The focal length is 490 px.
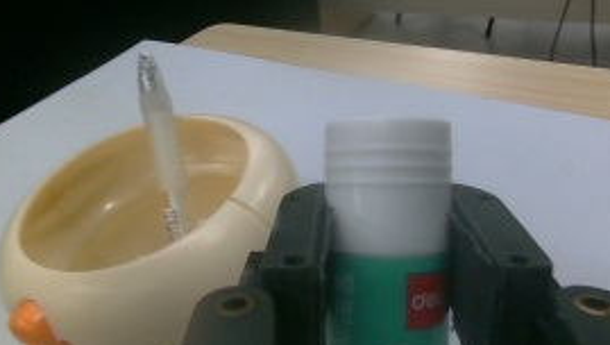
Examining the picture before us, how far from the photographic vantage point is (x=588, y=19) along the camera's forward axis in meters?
1.263

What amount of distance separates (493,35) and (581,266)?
1.816m

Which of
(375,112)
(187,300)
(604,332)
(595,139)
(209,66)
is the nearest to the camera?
(604,332)

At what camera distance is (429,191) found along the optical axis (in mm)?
89

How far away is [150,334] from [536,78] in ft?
1.168

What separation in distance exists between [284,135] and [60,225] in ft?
0.623

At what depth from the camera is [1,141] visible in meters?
0.453

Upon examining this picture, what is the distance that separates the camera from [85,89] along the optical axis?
1.661 ft

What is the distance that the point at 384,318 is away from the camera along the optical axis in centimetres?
8.6

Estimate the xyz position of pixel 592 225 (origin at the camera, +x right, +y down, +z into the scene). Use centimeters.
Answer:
(14.2, 2.6, 23.1)

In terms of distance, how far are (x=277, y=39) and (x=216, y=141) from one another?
0.379m

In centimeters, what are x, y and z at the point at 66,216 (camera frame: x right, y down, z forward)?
(-9.1, 1.7, 19.5)

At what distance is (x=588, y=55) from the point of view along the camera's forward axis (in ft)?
4.866

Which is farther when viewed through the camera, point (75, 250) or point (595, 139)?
point (595, 139)

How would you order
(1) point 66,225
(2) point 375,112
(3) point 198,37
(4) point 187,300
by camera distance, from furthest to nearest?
(3) point 198,37 > (2) point 375,112 > (1) point 66,225 > (4) point 187,300

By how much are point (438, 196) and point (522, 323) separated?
28 mm

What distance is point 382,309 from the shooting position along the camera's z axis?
8.6cm

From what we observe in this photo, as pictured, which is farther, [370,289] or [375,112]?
[375,112]

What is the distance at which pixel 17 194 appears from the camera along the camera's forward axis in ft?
1.242

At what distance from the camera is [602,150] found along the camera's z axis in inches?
10.69

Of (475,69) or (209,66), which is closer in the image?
(475,69)

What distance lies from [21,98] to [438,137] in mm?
900

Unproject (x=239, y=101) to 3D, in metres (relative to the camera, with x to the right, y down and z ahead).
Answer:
(-0.053, -0.058, 0.414)
